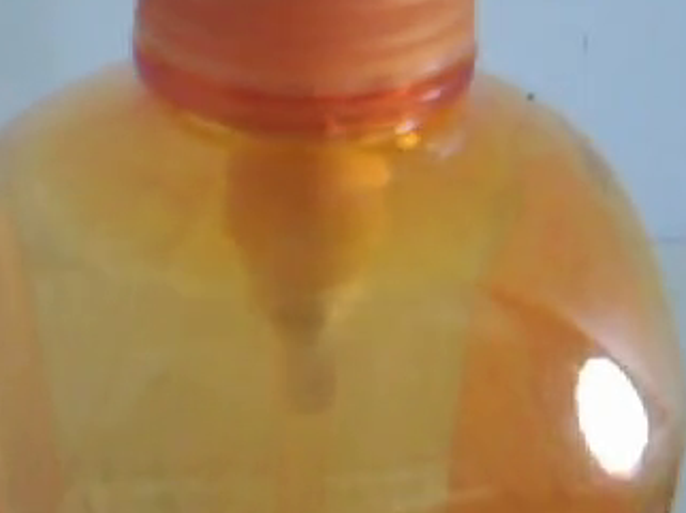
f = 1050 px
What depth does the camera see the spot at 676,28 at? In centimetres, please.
About 41.1 cm.
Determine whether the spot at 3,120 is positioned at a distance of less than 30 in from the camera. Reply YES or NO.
YES
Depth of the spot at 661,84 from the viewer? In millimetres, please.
About 425 mm.
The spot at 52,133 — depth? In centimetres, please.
Somewhere near 43.9 cm.
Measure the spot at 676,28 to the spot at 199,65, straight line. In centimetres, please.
Around 19.1 cm, point to point.
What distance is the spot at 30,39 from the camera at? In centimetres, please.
About 41.8 cm from the camera.
